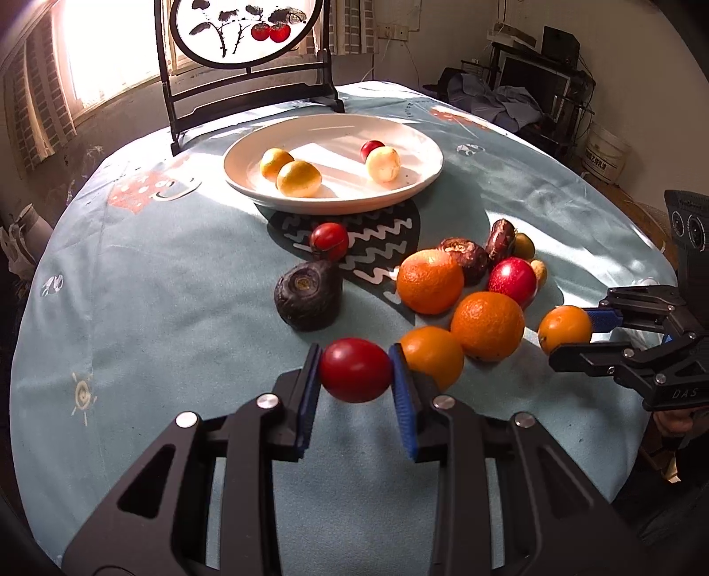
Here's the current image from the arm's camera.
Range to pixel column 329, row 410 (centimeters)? 13.8
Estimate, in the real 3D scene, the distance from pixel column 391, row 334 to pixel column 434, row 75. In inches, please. 62.1
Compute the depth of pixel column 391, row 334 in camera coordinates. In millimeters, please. 171
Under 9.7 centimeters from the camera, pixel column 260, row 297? No
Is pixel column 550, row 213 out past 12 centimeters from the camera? Yes
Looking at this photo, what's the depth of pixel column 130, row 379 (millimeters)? 134
